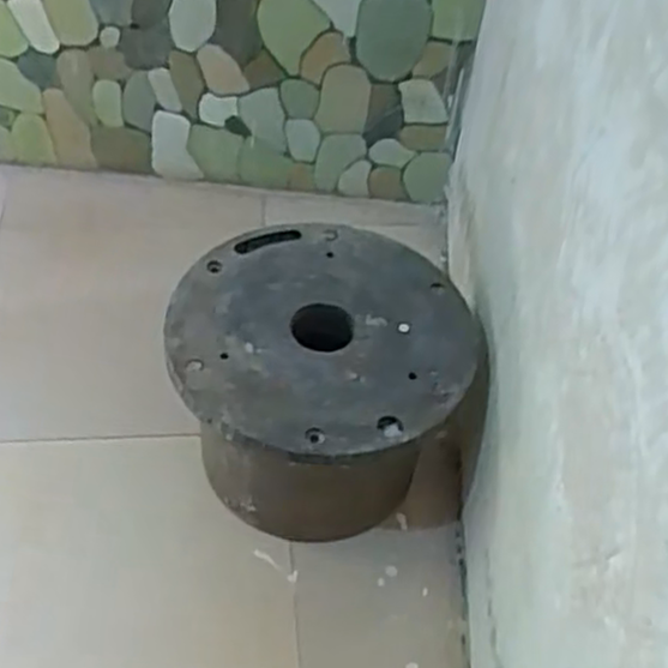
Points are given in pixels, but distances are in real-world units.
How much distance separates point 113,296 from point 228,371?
0.708 metres

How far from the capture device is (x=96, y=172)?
7.125 ft

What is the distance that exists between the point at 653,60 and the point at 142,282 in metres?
1.354

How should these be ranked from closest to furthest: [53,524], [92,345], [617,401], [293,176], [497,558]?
[617,401] < [497,558] < [53,524] < [92,345] < [293,176]

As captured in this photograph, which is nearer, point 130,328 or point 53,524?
point 53,524

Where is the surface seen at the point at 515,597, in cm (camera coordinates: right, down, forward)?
(23.9, 34.9, 115.4)

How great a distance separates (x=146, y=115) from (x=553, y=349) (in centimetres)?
132.4

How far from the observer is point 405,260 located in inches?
61.66

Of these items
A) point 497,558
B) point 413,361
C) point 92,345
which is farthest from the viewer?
point 92,345

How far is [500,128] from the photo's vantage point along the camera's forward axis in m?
1.478

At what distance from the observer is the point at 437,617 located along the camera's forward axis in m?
1.437

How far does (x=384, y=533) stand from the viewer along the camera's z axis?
1555mm

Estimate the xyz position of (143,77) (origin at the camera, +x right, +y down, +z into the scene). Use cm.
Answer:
(-43.0, -57.6, 200.4)

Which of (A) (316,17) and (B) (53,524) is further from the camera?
(A) (316,17)

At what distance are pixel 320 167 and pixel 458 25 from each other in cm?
46.1

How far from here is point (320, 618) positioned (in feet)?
4.765

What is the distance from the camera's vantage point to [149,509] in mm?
1594

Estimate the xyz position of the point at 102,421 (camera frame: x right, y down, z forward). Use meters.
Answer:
(-0.445, 0.169, 1.678)

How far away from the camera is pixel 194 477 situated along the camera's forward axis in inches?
63.02

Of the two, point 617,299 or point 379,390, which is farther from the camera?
point 379,390

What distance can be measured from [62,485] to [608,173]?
1124mm

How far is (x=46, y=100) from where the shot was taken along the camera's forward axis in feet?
6.659

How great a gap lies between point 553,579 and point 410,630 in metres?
0.532
